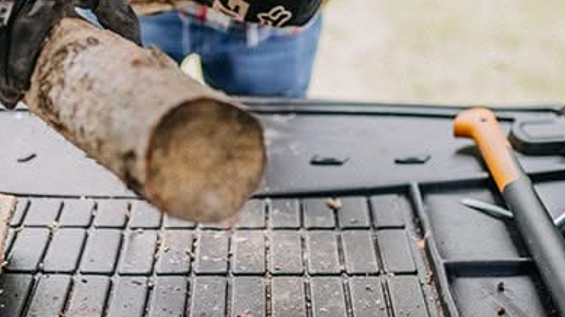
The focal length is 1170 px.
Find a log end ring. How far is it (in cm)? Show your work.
Pixel: (205, 160)
Endpoints: (167, 213), (241, 108)
Apparent span = sqrt((241 - 167)**2 + (213 - 108)**2) = 128 px
Actual span ~ 9.7 cm
Depth = focal length * actual span / apparent span = 1170 * 9.7 / 128 = 88.7 cm
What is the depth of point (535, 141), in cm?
128.2
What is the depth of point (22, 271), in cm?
110.0
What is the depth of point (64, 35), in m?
0.966
